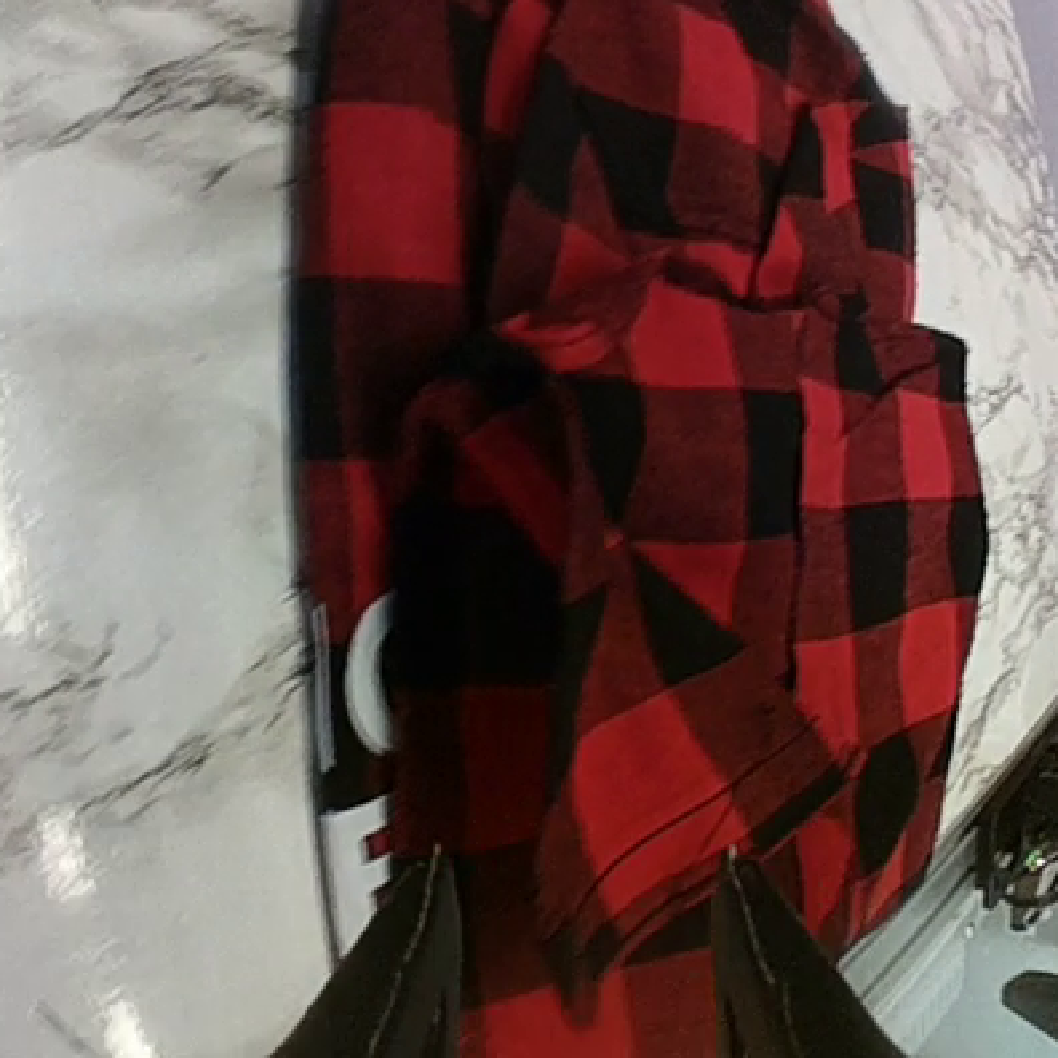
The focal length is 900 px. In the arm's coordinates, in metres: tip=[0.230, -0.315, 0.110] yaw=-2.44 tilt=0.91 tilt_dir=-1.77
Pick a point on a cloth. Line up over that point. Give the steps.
Cloth: at (634, 428)
Spot straight below the gripper: (226, 733)
Gap right in the image: about 0.078 m
Gap up in the image: about 0.063 m
Image right, in the arm's axes = (cos(yaw), sin(yaw)) = (cos(-2.44), sin(-2.44)) = (-0.764, -0.645)
Image up, in the arm's axes = (-sin(yaw), cos(yaw)) = (0.645, -0.764)
Move = gap right * image right + gap up * image up = 0.078 * (-0.764, -0.645) + 0.063 * (0.645, -0.764) = (-0.019, -0.098) m
New position = tip + move = (0.230, -0.315) + (-0.019, -0.098) = (0.211, -0.413) m
Length of the move = sqrt((-0.019)^2 + (-0.098)^2) = 0.100 m
Lined up already (within 0.02 m)? 0.100 >= 0.02, so no
